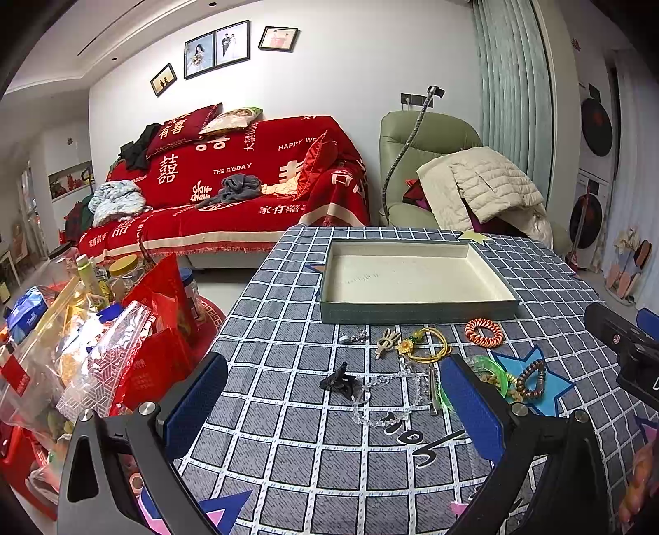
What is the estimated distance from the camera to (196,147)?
158.4 centimetres

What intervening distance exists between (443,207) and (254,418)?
90.2 centimetres

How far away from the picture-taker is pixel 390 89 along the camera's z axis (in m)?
1.493

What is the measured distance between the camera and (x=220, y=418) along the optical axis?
0.208 meters

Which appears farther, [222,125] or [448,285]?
[222,125]

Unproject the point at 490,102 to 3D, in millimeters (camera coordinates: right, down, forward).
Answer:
(1183, -1347, 1269)

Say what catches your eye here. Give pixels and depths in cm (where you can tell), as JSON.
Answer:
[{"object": "desk", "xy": [288, 445], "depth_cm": 18.9}, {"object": "orange coil hair tie", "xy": [484, 332]}, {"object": "tray", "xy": [416, 315], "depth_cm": 31.7}]

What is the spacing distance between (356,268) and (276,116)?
6.013 feet

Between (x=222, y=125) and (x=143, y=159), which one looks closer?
(x=222, y=125)

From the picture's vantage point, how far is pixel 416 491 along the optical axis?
144 millimetres

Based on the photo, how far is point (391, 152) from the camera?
4.157 ft

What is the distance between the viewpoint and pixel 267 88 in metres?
1.553

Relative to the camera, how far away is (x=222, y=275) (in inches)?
60.76

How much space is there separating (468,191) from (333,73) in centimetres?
153.4

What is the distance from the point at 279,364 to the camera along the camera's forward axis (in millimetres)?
274

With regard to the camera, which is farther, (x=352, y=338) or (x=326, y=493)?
(x=352, y=338)

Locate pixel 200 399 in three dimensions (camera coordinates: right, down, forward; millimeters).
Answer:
(-48, 43, 76)

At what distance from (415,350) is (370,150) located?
180.6 centimetres
